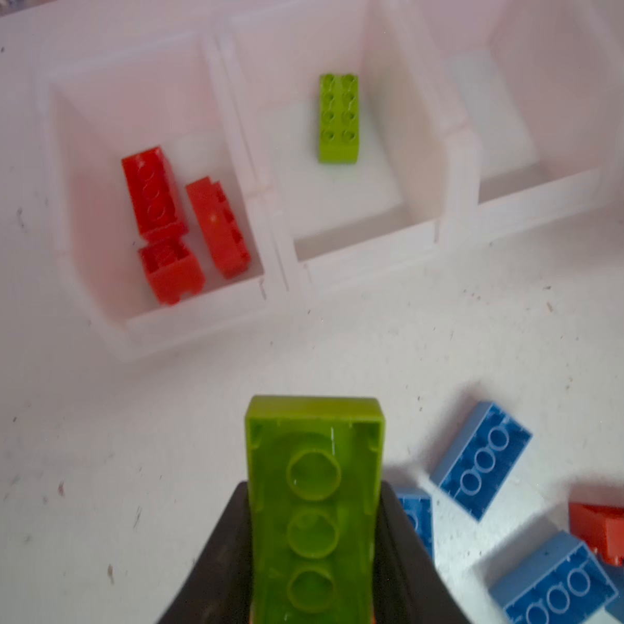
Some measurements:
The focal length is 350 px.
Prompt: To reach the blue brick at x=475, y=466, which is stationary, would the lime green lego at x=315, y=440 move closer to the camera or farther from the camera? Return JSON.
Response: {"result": "farther"}

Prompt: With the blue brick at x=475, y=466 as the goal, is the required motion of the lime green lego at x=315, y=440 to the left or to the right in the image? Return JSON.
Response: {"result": "right"}

